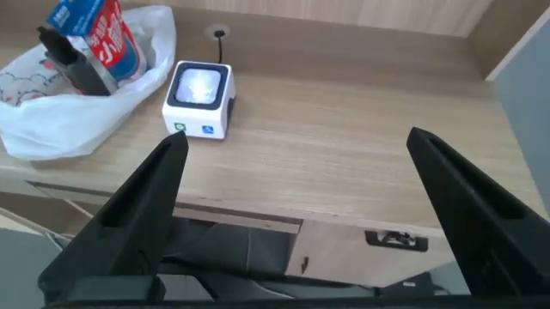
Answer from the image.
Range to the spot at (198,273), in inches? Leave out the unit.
40.2

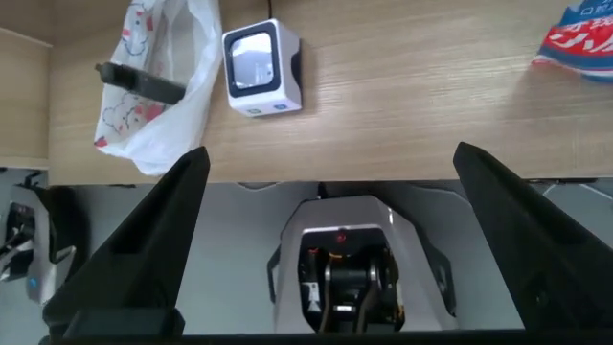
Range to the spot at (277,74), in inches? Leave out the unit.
16.2

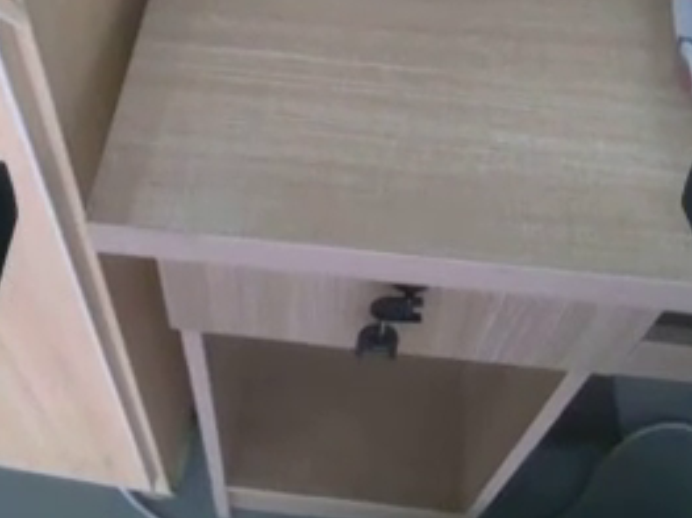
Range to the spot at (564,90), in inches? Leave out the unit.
20.4

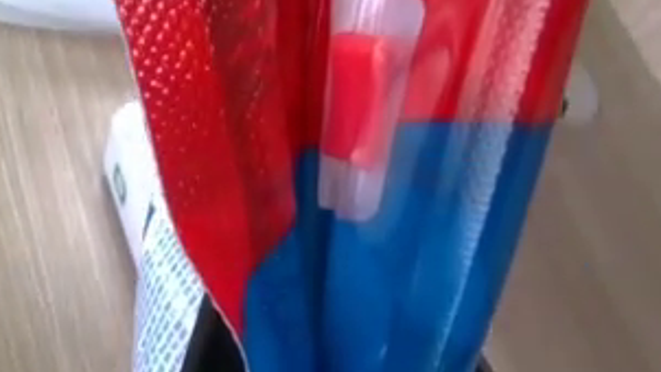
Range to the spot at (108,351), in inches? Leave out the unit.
13.0

